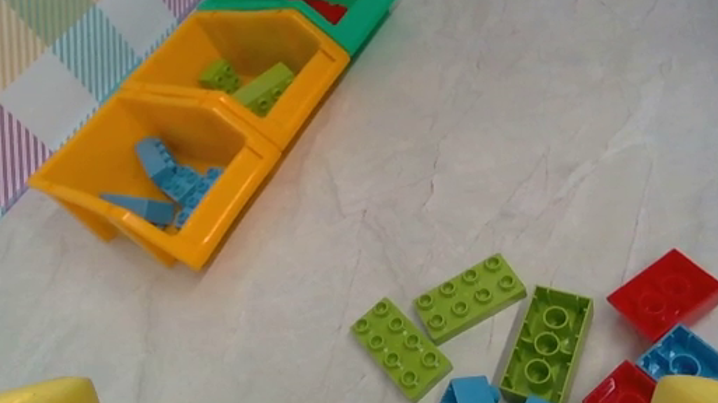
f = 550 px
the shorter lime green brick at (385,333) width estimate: 3.0 centimeters
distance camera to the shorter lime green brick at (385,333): 33.9 centimeters
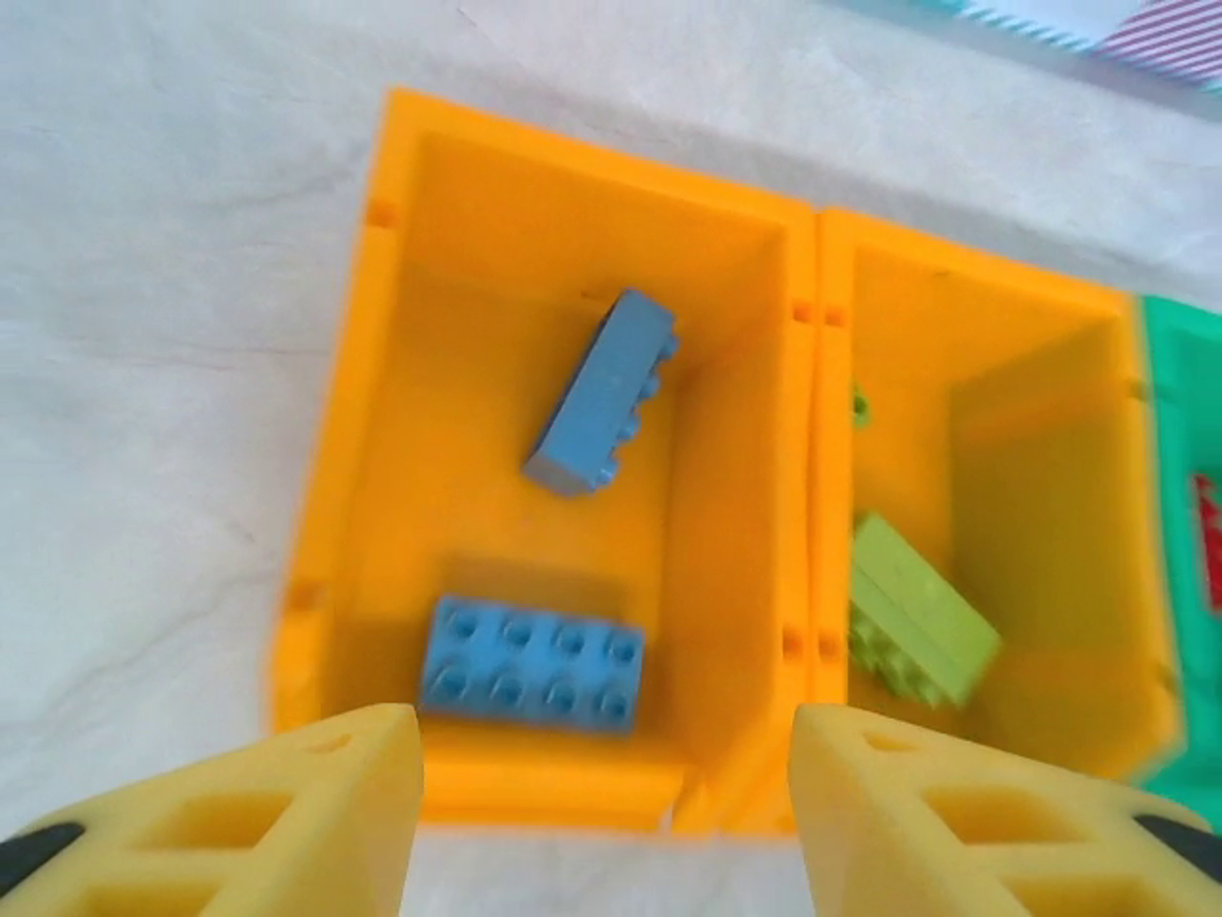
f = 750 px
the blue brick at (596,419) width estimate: 2.4 centimeters
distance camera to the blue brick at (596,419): 22.7 centimeters
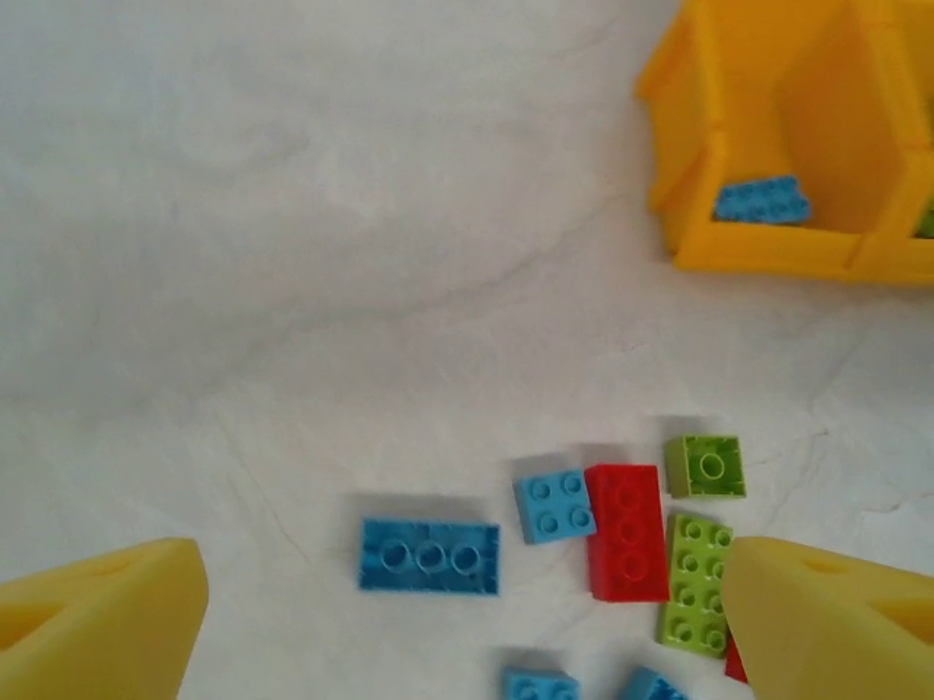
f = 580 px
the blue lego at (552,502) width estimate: 3.5 centimeters
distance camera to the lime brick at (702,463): 30.0 centimeters
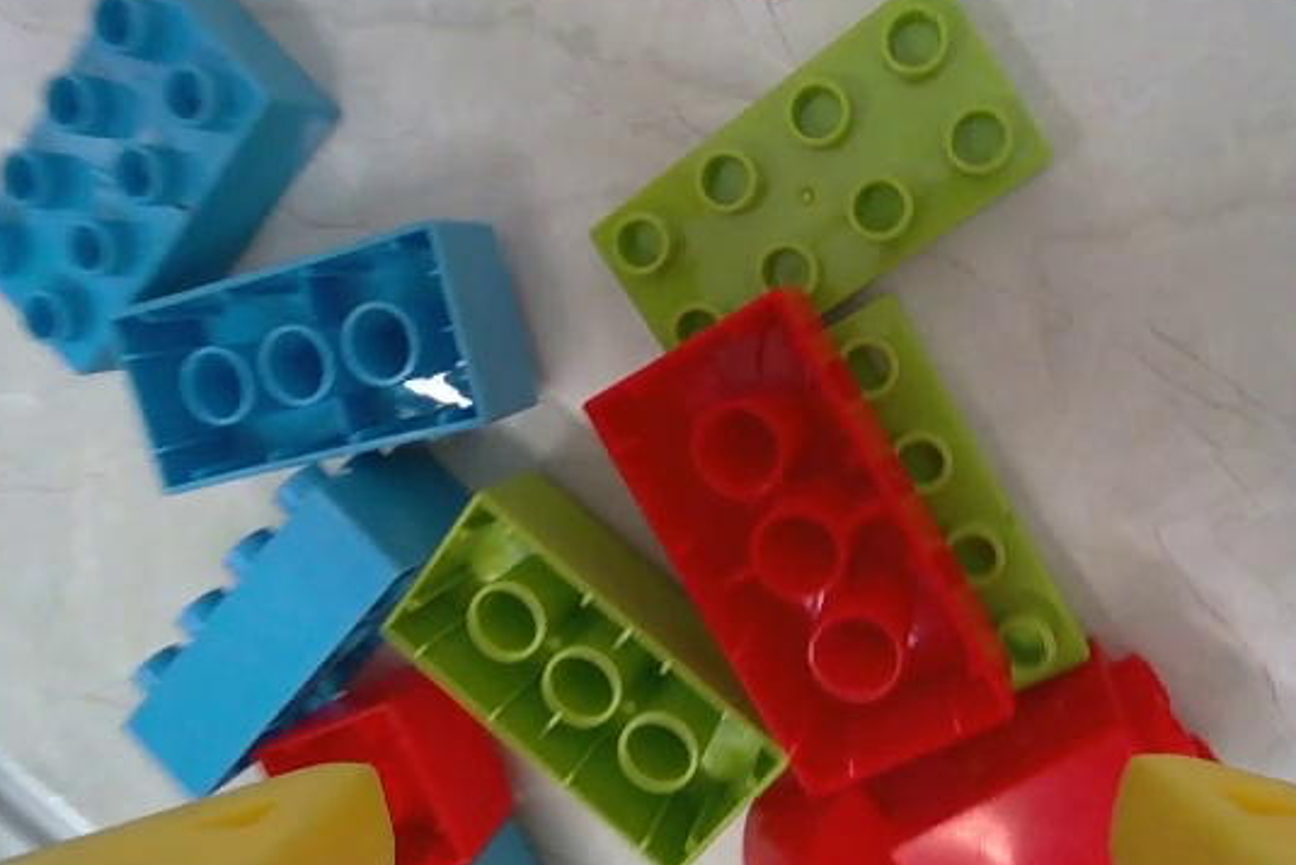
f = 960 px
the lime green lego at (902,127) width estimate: 3.1 centimeters
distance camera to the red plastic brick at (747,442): 13.0 centimeters
